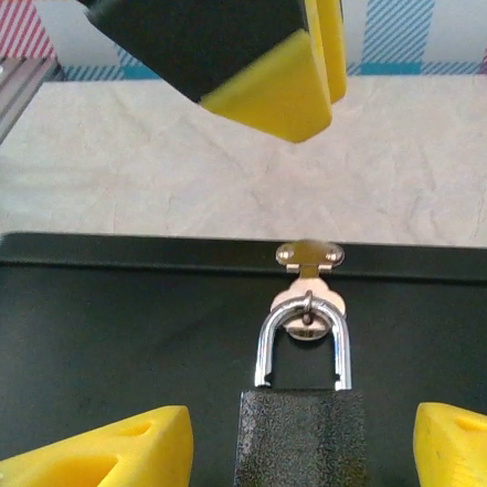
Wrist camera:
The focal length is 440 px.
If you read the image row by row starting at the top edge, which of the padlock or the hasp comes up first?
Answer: the hasp
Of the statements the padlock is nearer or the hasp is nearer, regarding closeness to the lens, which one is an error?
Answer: the hasp is nearer
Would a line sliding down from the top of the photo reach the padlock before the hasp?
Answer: no
